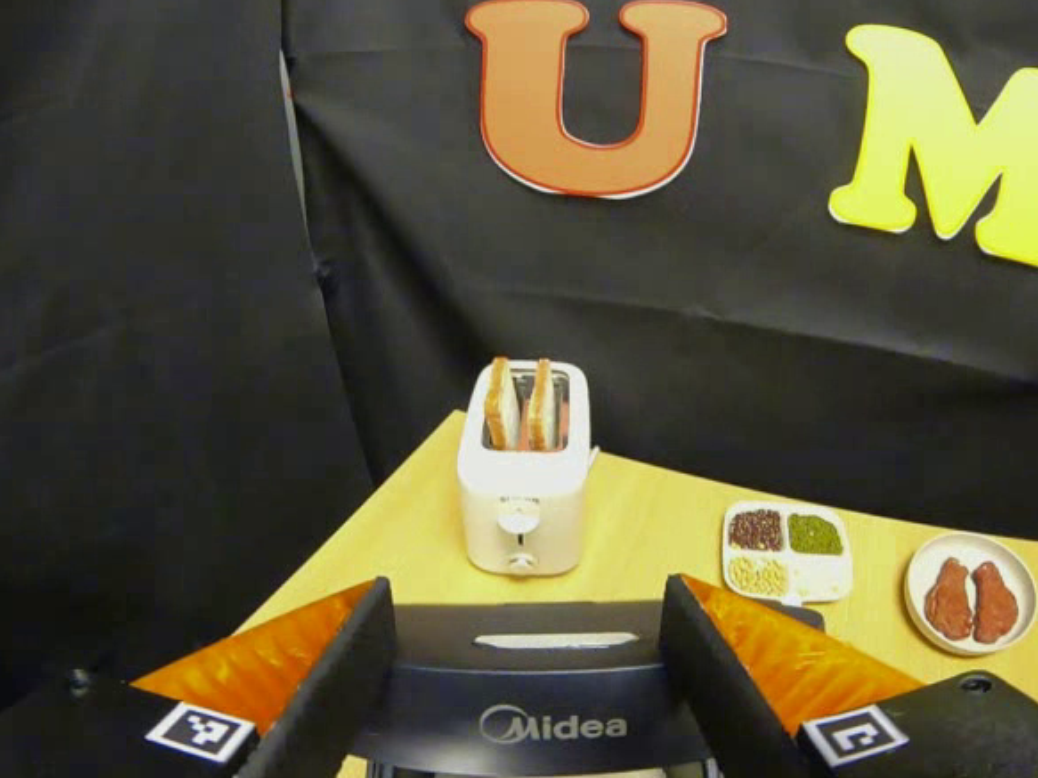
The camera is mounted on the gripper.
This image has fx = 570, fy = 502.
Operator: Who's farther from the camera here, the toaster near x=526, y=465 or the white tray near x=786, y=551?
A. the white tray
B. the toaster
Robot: A
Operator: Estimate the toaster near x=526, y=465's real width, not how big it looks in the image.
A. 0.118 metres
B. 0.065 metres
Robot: A
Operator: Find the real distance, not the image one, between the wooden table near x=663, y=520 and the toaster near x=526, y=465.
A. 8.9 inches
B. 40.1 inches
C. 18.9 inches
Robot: A
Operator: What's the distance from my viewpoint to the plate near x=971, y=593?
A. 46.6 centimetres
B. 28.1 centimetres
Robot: A
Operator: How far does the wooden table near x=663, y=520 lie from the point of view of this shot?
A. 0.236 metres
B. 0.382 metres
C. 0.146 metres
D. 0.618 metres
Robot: D
